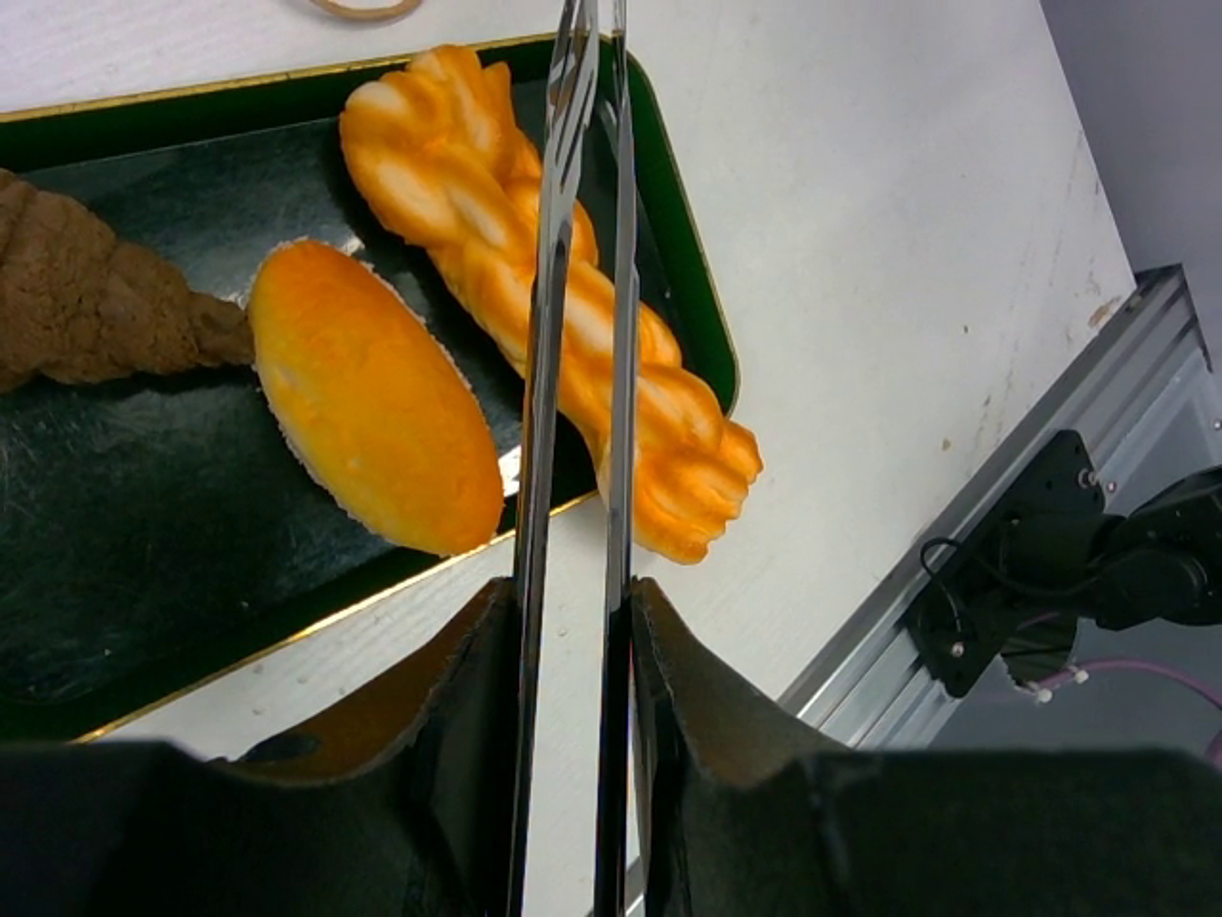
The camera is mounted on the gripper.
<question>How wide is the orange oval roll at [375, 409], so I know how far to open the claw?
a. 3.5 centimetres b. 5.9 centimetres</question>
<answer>b</answer>
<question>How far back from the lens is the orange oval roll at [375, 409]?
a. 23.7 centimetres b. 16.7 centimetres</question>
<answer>a</answer>
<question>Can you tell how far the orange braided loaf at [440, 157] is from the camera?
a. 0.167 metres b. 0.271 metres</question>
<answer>b</answer>
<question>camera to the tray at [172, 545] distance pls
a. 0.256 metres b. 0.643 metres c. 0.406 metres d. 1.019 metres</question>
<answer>a</answer>
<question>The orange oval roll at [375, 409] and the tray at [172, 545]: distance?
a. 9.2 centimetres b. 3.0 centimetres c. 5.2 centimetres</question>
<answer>a</answer>
